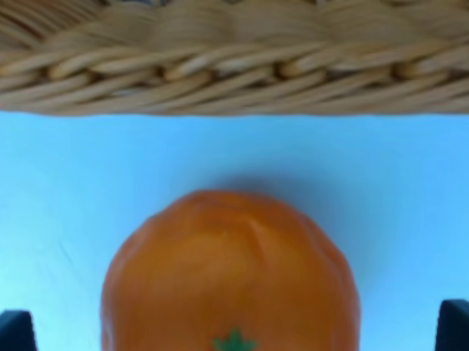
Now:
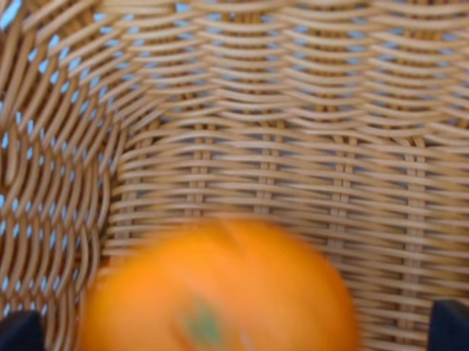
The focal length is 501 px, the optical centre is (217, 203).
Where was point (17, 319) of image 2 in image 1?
on the gripper
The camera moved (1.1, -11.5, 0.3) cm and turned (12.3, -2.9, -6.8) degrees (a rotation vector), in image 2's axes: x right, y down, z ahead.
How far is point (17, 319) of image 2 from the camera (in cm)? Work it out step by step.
Match in image 1: it moves with the camera, so can't triangulate
Estimated depth ≈ 10.9 cm
